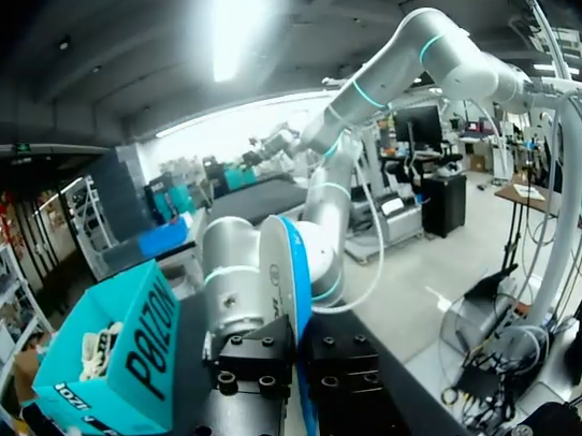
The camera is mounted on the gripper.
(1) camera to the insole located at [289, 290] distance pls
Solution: 4.2 in
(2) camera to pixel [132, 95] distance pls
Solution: 116.2 in
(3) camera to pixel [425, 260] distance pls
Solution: 62.6 in
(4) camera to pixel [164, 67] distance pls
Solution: 101.1 in
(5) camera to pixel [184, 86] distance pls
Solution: 140.7 in
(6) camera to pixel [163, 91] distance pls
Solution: 135.2 in
